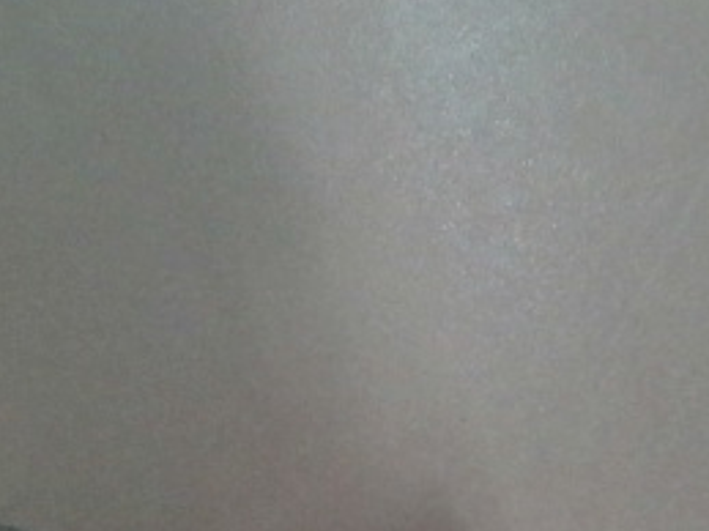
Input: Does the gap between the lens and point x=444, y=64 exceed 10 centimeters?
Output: yes
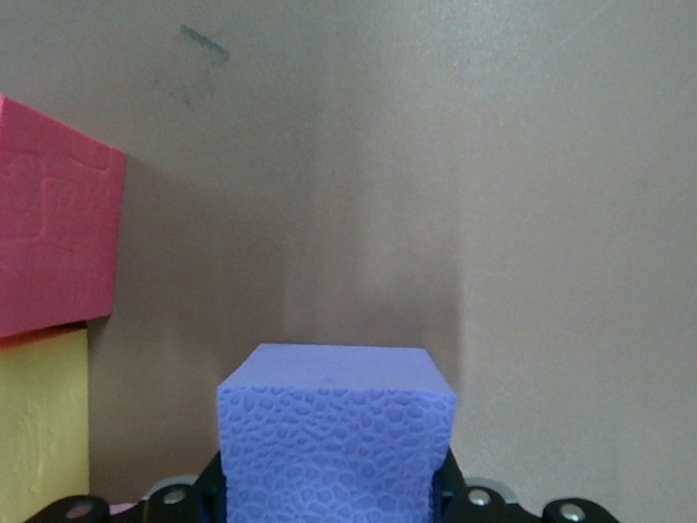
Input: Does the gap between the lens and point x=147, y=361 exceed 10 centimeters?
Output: yes
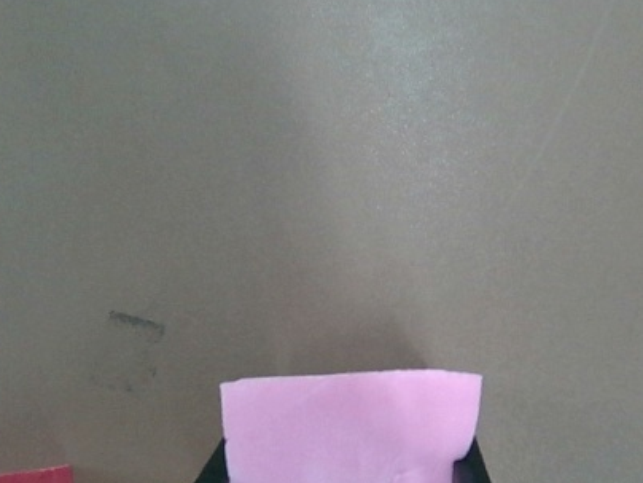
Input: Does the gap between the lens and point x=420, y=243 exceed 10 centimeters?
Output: yes
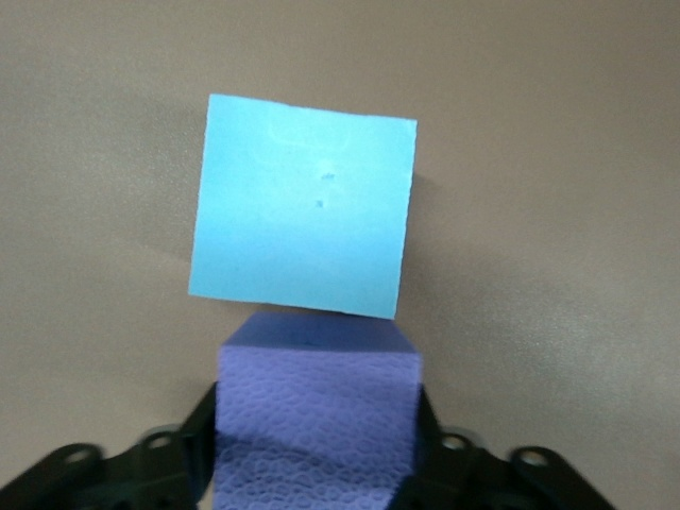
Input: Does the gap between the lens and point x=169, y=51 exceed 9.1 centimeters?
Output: yes
